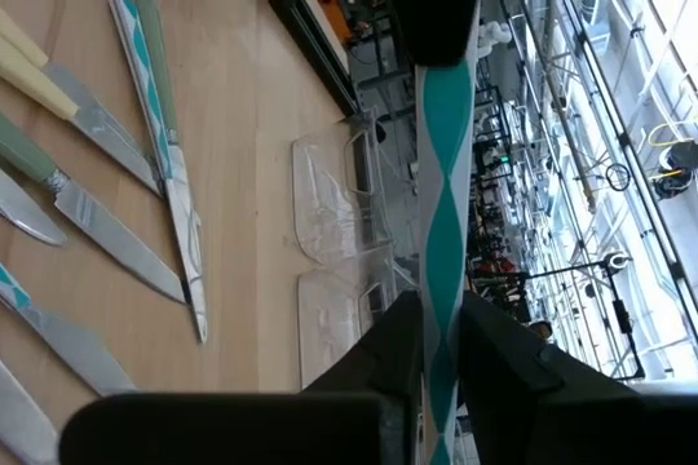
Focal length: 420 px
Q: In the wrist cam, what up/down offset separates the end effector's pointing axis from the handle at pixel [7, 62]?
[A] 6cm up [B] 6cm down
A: [A] 6cm up
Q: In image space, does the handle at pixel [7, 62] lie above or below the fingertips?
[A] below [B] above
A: [B] above
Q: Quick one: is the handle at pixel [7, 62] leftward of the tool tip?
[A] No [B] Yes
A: [B] Yes
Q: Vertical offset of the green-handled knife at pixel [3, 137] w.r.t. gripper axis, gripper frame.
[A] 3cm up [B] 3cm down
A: [A] 3cm up
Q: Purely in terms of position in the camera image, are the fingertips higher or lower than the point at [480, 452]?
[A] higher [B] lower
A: [A] higher
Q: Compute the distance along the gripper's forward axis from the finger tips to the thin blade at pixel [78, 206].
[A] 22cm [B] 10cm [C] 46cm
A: [B] 10cm
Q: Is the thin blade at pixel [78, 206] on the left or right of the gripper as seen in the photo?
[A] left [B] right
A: [A] left
